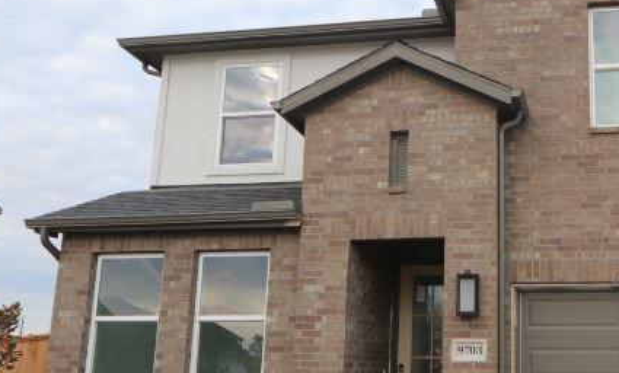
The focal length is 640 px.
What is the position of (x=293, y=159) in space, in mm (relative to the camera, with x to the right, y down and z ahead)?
(-189, -396, 10369)

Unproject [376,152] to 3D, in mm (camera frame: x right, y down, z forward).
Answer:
(845, -413, 7937)

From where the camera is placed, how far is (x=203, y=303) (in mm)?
8783

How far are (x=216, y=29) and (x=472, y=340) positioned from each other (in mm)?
7087

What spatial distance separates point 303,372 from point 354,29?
18.1 ft

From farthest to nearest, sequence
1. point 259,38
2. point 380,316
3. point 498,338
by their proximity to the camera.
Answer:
point 259,38 → point 380,316 → point 498,338

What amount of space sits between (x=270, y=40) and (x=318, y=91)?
292 centimetres

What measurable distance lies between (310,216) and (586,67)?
3.95 meters

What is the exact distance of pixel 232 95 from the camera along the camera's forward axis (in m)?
11.1

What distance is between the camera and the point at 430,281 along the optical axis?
29.9 feet

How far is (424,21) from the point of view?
987 centimetres

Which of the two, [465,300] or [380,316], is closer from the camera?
[465,300]

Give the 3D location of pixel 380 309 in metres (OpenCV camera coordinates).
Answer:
(0.98, 1.69, 8.65)

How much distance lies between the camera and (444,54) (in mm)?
9977

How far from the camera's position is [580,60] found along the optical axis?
7.76 metres

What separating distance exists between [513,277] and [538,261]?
36 centimetres

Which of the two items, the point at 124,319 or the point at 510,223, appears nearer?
the point at 510,223

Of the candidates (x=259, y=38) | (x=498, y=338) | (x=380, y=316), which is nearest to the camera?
(x=498, y=338)

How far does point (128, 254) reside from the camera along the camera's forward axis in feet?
30.3

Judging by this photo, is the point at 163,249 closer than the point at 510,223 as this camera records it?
No

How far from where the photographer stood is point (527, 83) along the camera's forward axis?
7911 mm

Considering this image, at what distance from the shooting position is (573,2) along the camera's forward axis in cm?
802

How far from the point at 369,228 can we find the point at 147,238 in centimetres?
315
